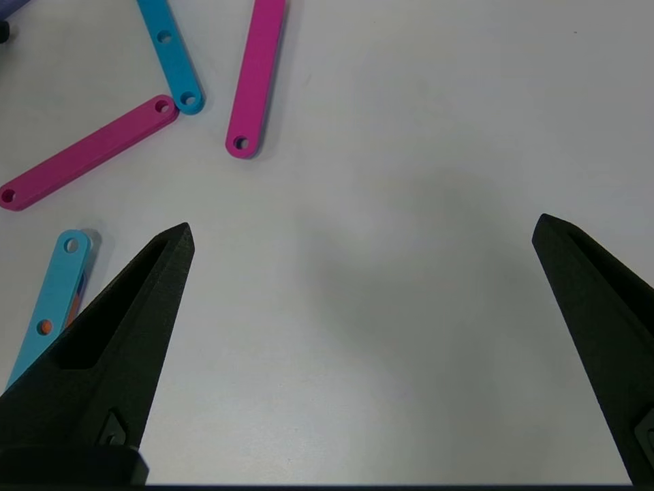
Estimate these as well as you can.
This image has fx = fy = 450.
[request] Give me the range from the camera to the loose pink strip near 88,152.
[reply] 28.5 cm or so.
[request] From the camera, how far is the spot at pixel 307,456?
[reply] Close to 24.4 cm.
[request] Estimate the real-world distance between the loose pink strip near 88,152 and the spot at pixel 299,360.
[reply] approx 18.9 cm
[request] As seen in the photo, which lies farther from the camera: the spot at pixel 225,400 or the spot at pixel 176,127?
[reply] The spot at pixel 176,127 is the more distant one.
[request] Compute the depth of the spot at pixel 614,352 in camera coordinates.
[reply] 8.7 cm or so.
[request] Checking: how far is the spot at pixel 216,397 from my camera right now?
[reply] Somewhere near 25.4 cm.
